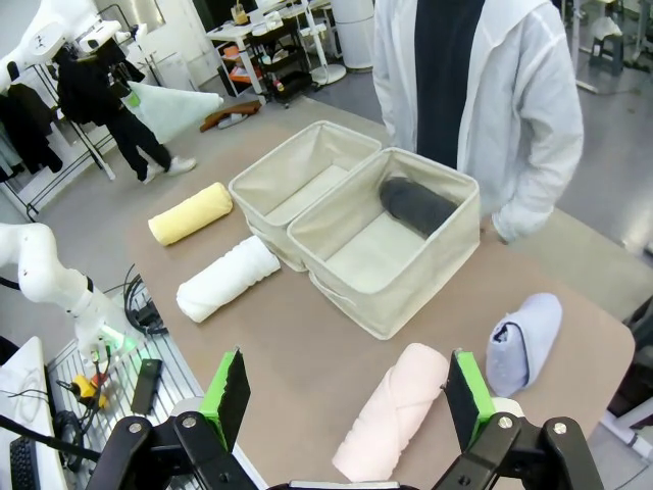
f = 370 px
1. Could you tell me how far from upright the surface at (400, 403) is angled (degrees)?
about 82 degrees
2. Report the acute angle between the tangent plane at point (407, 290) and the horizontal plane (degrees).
about 89 degrees
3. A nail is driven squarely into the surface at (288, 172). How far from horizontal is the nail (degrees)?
about 4 degrees
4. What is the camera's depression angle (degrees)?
about 48 degrees
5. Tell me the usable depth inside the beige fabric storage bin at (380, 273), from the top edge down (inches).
about 5.5 inches
